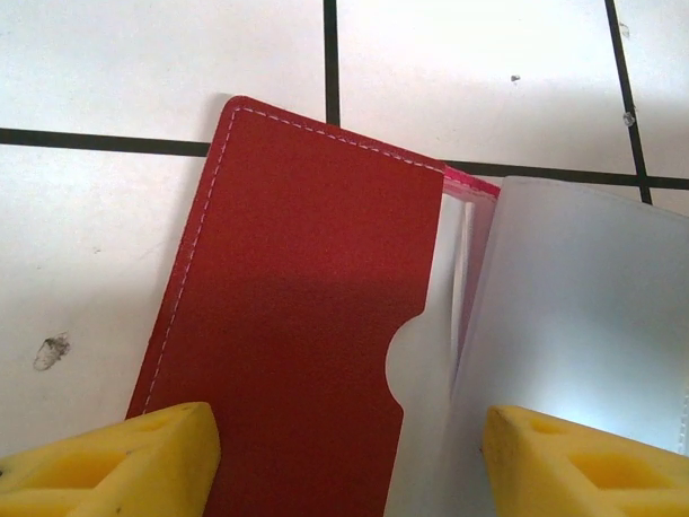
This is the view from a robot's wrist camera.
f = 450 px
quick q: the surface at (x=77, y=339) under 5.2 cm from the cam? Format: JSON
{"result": false}
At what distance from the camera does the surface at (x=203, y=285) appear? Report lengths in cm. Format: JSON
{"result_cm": 10.0}
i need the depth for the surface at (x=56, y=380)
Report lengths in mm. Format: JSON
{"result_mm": 92}
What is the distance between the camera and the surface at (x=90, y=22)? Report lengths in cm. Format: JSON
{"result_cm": 11.2}
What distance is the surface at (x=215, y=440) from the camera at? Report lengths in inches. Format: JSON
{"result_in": 3.8}
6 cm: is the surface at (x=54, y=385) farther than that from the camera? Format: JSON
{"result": true}
